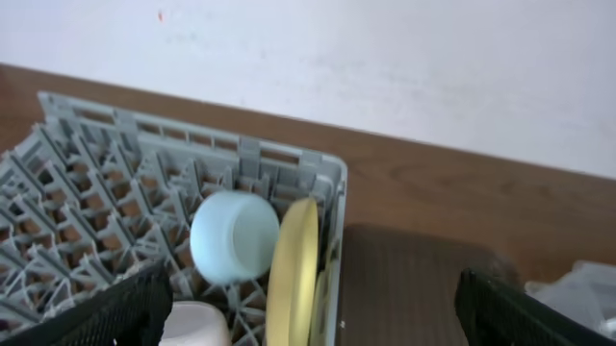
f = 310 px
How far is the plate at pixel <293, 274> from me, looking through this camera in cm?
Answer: 25 cm.
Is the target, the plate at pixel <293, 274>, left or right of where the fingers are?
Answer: Left.
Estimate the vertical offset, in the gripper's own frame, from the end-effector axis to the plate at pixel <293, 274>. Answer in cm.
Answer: Down: 11 cm.
